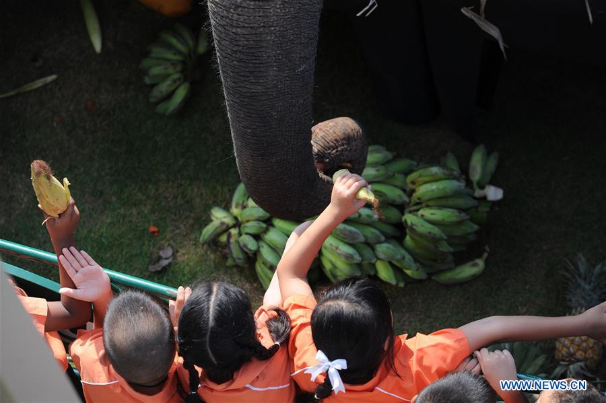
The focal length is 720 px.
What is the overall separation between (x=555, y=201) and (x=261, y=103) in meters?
2.42

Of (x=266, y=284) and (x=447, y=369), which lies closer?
(x=447, y=369)

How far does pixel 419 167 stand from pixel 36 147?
7.67 feet

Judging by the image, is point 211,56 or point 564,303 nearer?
point 564,303

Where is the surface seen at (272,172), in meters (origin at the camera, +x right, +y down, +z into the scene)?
(-0.10, -0.09, 2.34)

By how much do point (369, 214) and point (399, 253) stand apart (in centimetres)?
25

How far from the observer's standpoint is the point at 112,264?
4.02 meters

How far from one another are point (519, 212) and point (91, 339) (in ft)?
8.31

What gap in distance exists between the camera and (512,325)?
233cm

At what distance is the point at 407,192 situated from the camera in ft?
12.6

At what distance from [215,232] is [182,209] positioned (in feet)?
1.22

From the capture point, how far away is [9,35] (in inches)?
186

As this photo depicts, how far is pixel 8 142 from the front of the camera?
4.44m

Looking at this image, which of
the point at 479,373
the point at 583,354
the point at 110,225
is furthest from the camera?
the point at 110,225

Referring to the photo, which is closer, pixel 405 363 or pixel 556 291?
pixel 405 363

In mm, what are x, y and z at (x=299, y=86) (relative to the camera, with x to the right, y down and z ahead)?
(-11, -354, 2201)

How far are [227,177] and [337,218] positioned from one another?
76.6 inches

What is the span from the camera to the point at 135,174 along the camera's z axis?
4.30m

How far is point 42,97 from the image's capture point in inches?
179

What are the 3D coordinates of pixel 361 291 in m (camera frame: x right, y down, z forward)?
(0.18, 0.27, 2.16)

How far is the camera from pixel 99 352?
2350mm

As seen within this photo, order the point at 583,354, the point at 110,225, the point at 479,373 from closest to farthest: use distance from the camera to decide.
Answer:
the point at 479,373 → the point at 583,354 → the point at 110,225

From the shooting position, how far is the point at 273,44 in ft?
6.90
